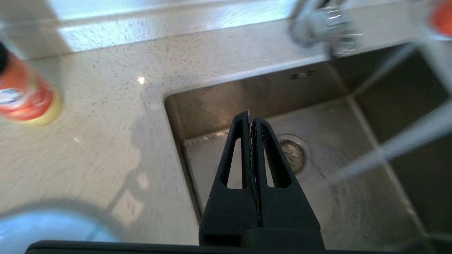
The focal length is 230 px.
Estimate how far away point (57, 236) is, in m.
0.236
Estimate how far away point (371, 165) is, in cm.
56.6
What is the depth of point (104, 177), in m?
0.278
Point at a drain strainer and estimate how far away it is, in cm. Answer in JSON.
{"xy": [291, 142], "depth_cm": 56.2}
